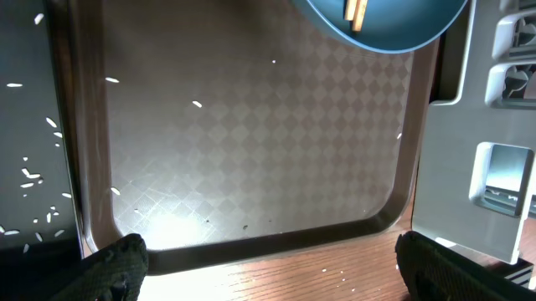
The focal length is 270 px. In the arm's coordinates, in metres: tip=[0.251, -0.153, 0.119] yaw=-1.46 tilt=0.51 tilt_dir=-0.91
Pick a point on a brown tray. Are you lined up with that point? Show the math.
Brown tray: at (270, 170)
Going straight down, the gripper lands at: (198, 164)
Gap right in the picture ≈ 0.061 m
Gap up in the picture ≈ -0.011 m
Picture right, in the arm's axes = (cos(yaw), sin(yaw)) = (cos(-1.46), sin(-1.46)) = (0.111, -0.994)
Picture up, in the arm's axes = (-sin(yaw), cos(yaw)) = (0.994, 0.111)
Move = gap right × picture right + gap up × picture up = 0.061 × (0.111, -0.994) + (-0.011) × (0.994, 0.111) = (-0.004, -0.062) m
Goal = tip + move = (0.251, -0.153) + (-0.004, -0.062) = (0.247, -0.215) m
Length of the move = √((-0.004)² + (-0.062)²) = 0.062 m
Lined up (within 0.02 m)? 0.062 ≥ 0.02, so no
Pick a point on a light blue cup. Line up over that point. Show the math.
Light blue cup: at (404, 23)
Going straight down, the gripper lands at: (198, 164)
Gap right in the picture ≈ 0.173 m
Gap up in the picture ≈ 0.115 m
Picture right, in the arm's axes = (cos(yaw), sin(yaw)) = (cos(-1.46), sin(-1.46)) = (0.111, -0.994)
Picture up, in the arm's axes = (-sin(yaw), cos(yaw)) = (0.994, 0.111)
Move = gap right × picture right + gap up × picture up = 0.173 × (0.111, -0.994) + 0.115 × (0.994, 0.111) = (0.134, -0.159) m
Goal = tip + move = (0.251, -0.153) + (0.134, -0.159) = (0.385, -0.312) m
Length of the move = √(0.134² + (-0.159)²) = 0.208 m
Lined up before moving (within 0.02 m)? 0.208 ≥ 0.02, so no
